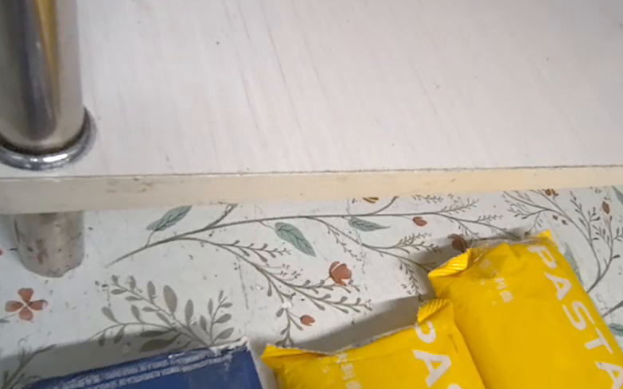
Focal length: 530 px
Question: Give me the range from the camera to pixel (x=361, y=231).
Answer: 10.7 in

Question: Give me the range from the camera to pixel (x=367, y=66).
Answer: 9.5 in

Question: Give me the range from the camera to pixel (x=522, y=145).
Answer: 9.6 in

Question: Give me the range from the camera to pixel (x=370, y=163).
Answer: 8.1 in

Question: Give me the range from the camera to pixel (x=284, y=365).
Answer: 7.9 in

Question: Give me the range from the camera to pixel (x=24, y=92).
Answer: 5.8 in

